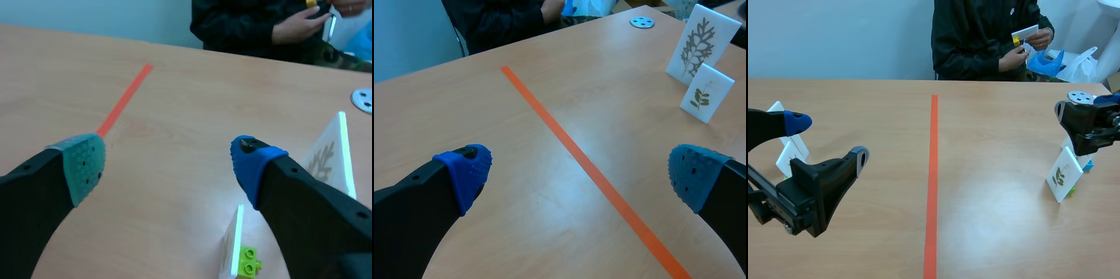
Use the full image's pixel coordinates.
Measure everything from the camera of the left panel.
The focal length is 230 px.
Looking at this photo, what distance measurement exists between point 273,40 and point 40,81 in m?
0.63

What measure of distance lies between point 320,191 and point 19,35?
0.86 m

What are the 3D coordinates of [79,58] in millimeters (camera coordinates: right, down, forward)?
(-283, -207, 578)

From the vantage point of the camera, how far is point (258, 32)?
0.67 m

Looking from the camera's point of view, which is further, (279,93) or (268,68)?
(268,68)

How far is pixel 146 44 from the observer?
0.61 metres

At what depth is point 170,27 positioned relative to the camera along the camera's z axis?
1.03 metres

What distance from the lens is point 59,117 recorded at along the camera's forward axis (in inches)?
17.47

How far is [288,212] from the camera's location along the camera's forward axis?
8.7 centimetres

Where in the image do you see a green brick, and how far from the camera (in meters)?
(249,261), 0.264 meters

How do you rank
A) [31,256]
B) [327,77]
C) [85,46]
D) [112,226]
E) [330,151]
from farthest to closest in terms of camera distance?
[85,46] > [327,77] > [112,226] > [330,151] > [31,256]

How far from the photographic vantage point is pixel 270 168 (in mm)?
98

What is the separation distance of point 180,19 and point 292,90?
0.73m

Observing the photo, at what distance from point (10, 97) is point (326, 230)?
60.7cm

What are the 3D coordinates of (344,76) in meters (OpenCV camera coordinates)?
(0.353, -0.140, 0.511)

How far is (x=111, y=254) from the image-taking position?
28.8 cm

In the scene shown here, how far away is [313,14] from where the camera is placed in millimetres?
625

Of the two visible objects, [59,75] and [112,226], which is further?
[59,75]
